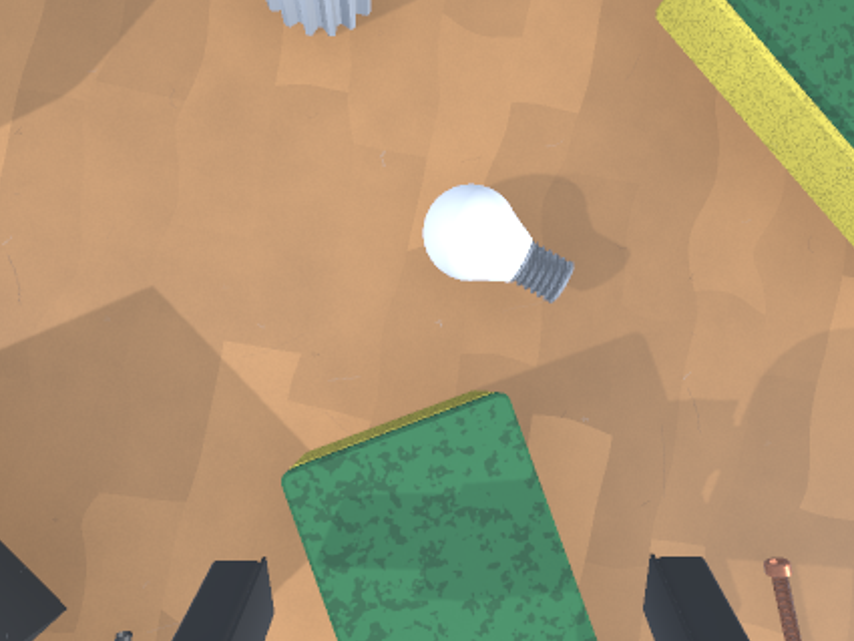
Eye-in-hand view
(1) In end-effector terms, how much left/right and up/down until the tool tip points at the sponge at (844, 89)?
Solution: Shift 109 mm right and 93 mm up.
(2) Right or left: which way to slide the gripper toward the bolt?
Solution: I'd say right.
(3) Along the line the hand is pointing, how far ahead of the fingertips does the sponge at (844, 89) lie?
Solution: About 90 mm, forward only.
(4) How big is the sideways gap from the hand to the bulb, and which way?
Solution: It's 9 mm right.
(5) What is the distance between the camera and the bulb?
Solution: The bulb sits about 165 mm away.
